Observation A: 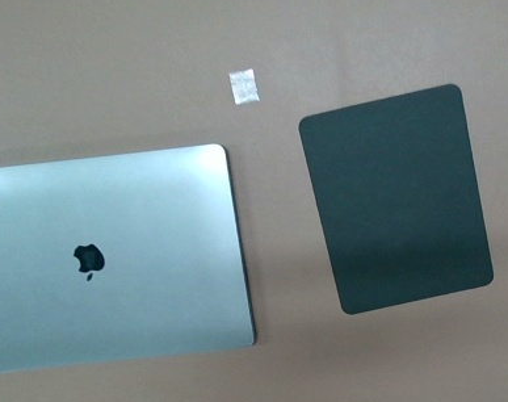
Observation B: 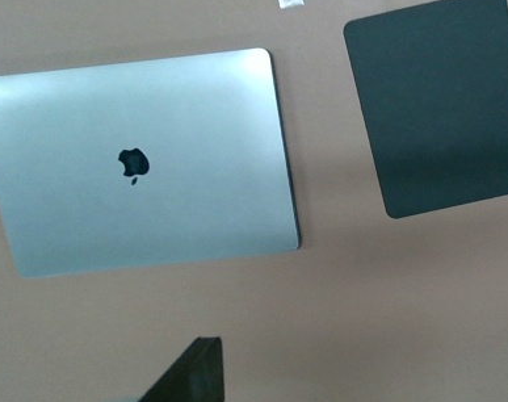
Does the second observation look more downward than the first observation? yes
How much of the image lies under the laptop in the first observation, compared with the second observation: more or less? less
